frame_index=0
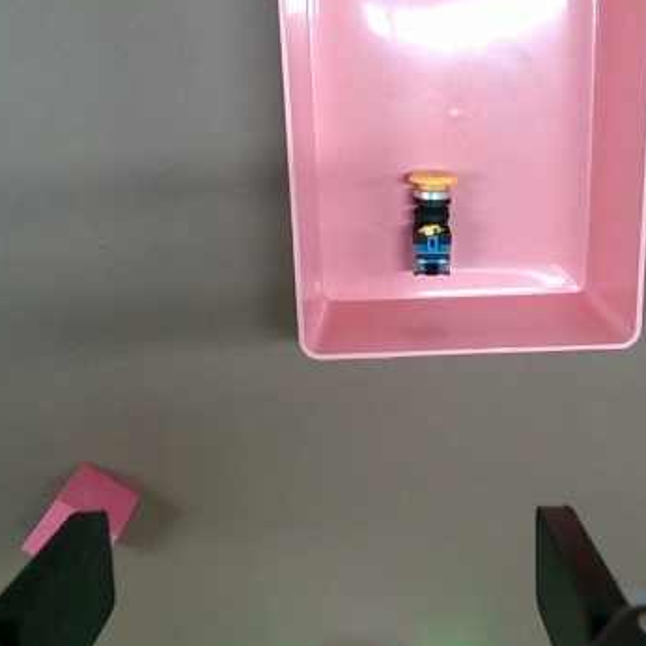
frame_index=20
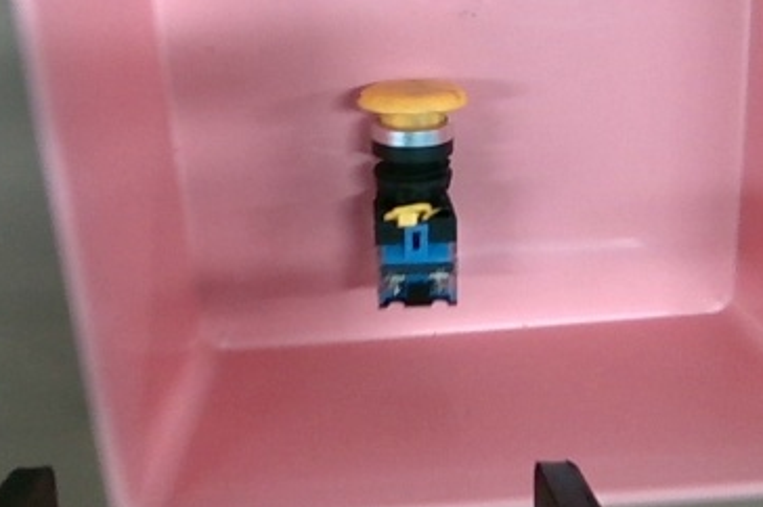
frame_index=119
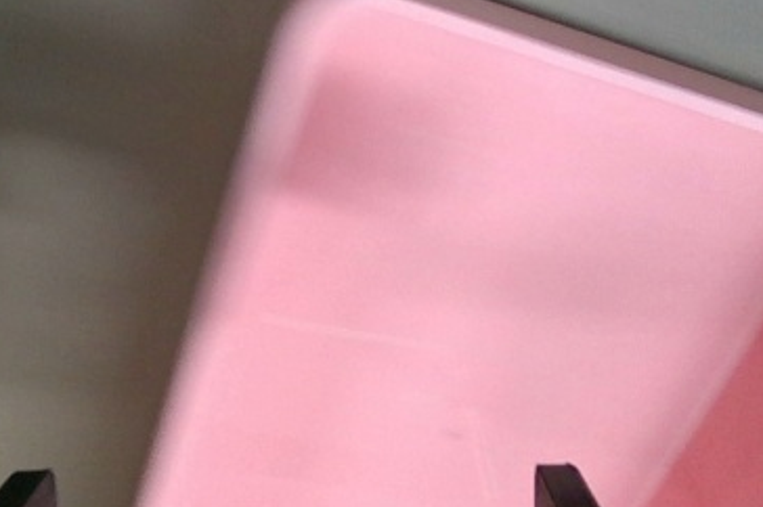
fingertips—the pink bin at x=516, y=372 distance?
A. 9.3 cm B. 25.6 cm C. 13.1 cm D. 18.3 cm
D.

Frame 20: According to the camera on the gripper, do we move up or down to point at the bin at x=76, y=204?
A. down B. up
B.

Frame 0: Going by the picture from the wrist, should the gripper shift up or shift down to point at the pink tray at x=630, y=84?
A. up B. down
A.

